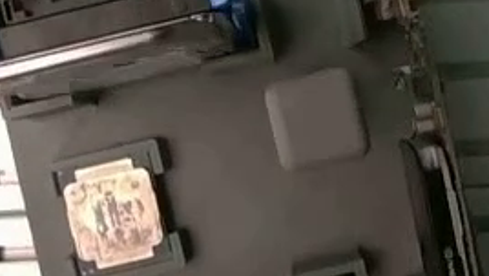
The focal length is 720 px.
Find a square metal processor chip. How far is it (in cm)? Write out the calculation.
Pixel: (114, 216)
Edges: (101, 165), (124, 261)
Size in pixels = sqrt((124 - 101)^2 + (261 - 165)^2) = 99 px
True size ≈ 4.8 cm
Depth = focal length * true size / size in pixels = 720 * 4.8 / 99 = 34.9 cm
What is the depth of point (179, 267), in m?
0.36
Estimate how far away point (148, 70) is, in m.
0.30
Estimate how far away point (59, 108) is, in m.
0.33
